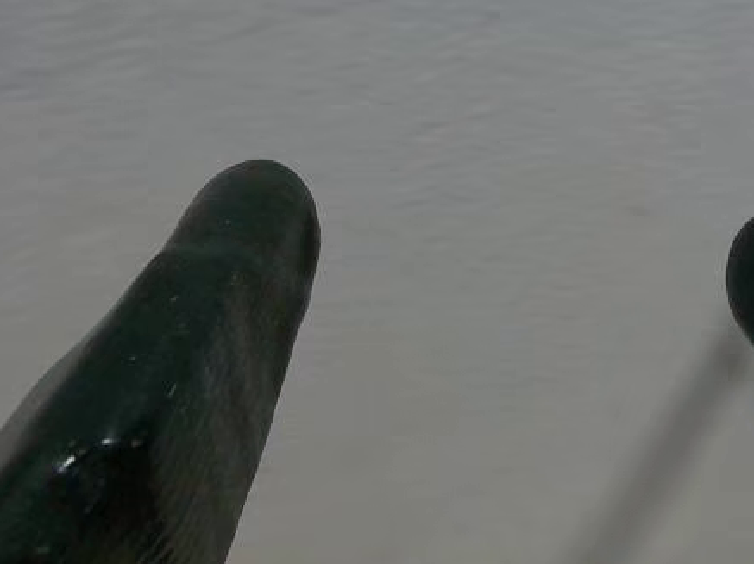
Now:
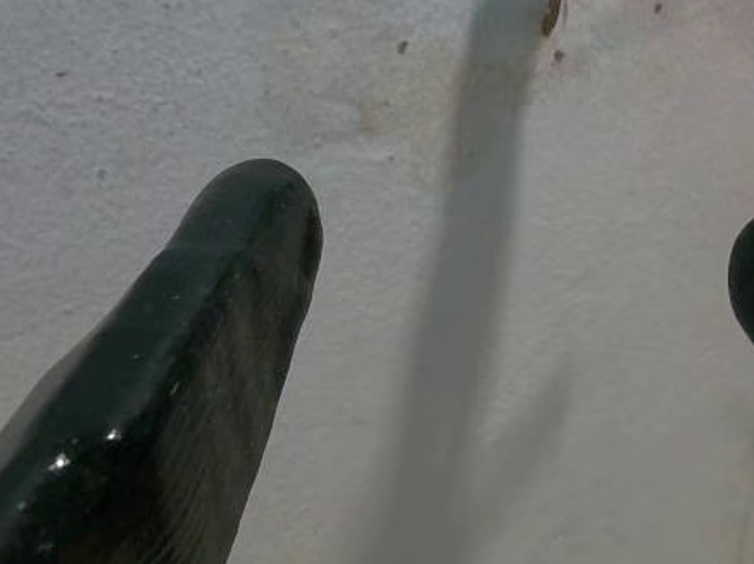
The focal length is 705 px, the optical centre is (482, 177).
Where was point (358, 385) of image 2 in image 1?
[629, 162]
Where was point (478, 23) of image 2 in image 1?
out of view
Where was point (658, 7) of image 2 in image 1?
out of view
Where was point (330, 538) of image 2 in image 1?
[557, 337]
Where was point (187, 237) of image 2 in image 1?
on the gripper
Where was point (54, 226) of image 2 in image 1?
out of view
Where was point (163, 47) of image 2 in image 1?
out of view
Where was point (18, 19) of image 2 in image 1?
out of view
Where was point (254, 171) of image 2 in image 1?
on the gripper
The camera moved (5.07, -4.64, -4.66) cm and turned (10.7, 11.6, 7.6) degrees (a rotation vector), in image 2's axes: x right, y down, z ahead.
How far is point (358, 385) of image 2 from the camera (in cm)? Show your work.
Same point in image 1: (629, 162)
Lens distortion: small
With the camera's turn undone = (629, 162) rotated by (-10.7, -11.6, -7.6) degrees = (491, 284)
Disparity in x = 491 − 358 = 133 px
Pixels from centre = 491 − 482 = 9 px
Depth = (focal length × move right − pixels from centre × move ahead) ÷ disparity = (705 × 5.07 − 9 × (-4.66)) ÷ 133 = (3574.35 − (-41.94)) ÷ 133 = 3616.29 ÷ 133 = 27.2 cm
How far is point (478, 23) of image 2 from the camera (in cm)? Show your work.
Same point in image 1: out of view, so can't triangulate
Depth by eye ≈ 24.0 cm
